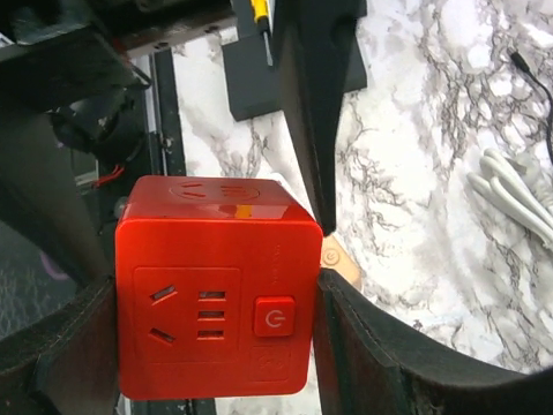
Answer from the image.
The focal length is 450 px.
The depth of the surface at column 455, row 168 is 0.48 metres.
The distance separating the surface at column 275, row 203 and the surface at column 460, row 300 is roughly 0.34 metres.
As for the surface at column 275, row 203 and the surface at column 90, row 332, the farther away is the surface at column 275, row 203.
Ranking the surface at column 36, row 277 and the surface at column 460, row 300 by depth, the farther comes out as the surface at column 36, row 277.
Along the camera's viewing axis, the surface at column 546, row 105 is 0.48 metres out.
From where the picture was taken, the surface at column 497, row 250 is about 0.44 metres away.
